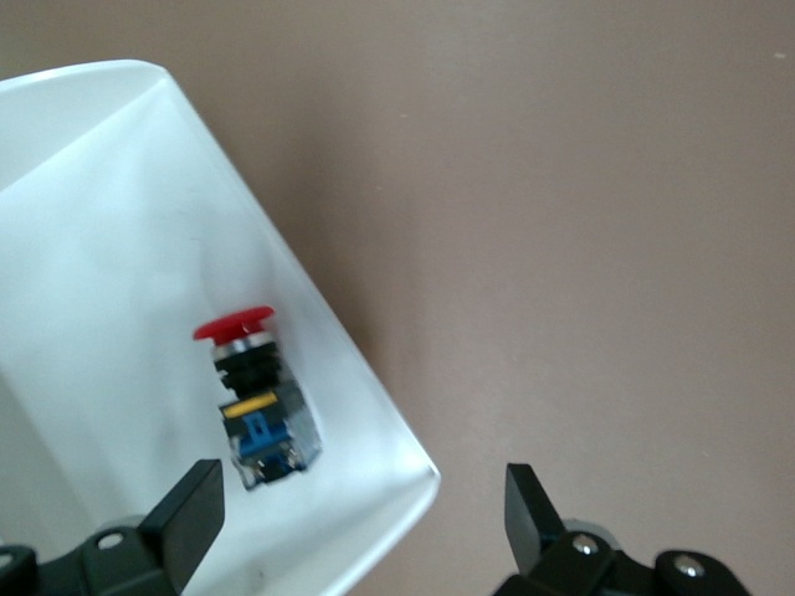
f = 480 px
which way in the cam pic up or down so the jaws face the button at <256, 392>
up
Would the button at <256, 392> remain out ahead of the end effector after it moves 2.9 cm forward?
yes
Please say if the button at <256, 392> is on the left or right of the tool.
left
